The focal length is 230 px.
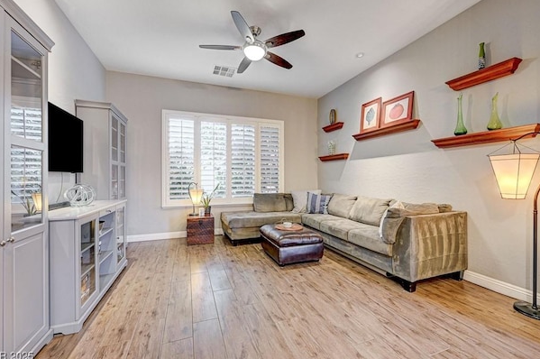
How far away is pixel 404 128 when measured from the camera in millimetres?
3595

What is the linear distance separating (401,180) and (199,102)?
13.7ft

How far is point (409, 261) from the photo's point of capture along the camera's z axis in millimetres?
2572

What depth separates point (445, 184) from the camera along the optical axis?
3059 mm

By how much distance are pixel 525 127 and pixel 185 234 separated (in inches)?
207

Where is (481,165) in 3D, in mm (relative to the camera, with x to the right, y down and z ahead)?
(2464, -164, 2692)

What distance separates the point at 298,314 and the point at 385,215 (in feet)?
5.04

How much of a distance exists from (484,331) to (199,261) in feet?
10.7

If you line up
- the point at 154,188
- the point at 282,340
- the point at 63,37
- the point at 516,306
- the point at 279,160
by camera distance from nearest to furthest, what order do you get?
the point at 282,340 < the point at 516,306 < the point at 63,37 < the point at 154,188 < the point at 279,160

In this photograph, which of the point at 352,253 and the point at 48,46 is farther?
the point at 352,253

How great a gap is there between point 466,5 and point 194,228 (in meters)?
5.07

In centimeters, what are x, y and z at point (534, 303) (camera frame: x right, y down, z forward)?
(246, 115, 218)

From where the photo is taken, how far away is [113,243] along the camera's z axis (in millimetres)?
2859

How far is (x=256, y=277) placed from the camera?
2981 millimetres

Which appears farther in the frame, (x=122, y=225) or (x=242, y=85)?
(x=242, y=85)

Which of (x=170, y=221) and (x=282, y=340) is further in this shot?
(x=170, y=221)

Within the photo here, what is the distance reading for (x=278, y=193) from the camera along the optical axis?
212 inches

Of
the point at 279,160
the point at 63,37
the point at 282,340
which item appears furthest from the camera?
the point at 279,160

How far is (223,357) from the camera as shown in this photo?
1.66 metres

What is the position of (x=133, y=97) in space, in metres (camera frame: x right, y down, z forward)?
(-2.66, -1.60, 4.55)

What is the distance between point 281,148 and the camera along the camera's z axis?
18.6 ft

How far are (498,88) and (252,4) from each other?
116 inches

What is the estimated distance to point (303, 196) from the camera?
17.3 feet
